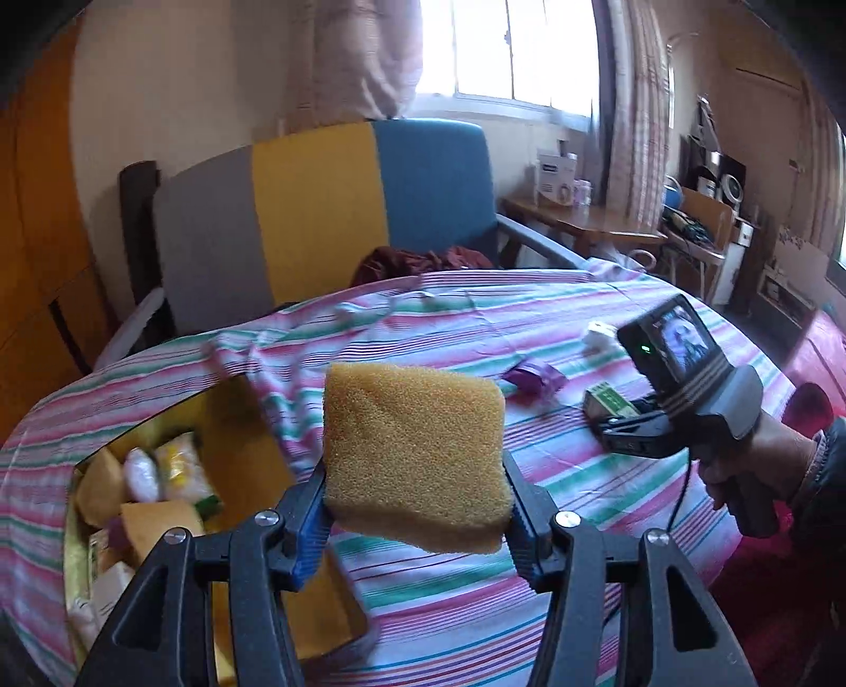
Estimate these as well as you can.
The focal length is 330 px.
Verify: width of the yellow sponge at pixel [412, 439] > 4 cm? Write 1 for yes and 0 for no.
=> 1
